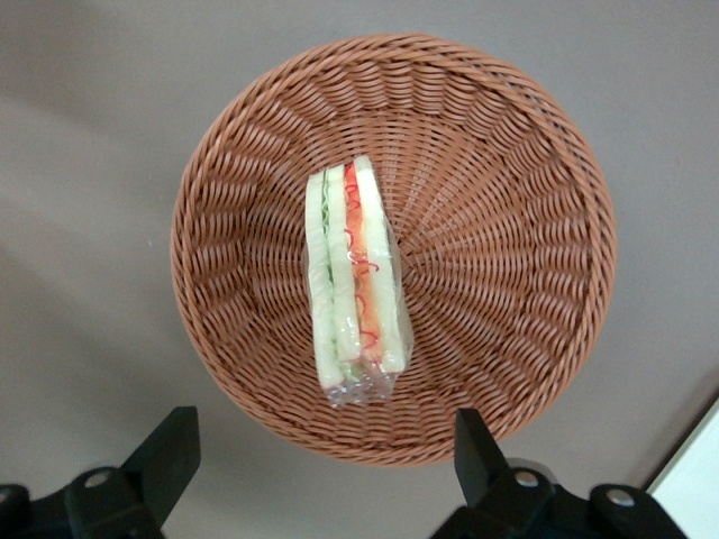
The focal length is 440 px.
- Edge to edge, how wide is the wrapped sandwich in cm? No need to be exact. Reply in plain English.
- Edge to edge, the wrapped sandwich spans 5cm.
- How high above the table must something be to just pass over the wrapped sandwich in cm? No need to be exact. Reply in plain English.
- Measured up from the table, the highest point of the wrapped sandwich is at 13cm.
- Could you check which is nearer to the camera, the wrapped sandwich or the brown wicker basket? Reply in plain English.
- In this photo, of the wrapped sandwich and the brown wicker basket, the one closer to the camera is the wrapped sandwich.
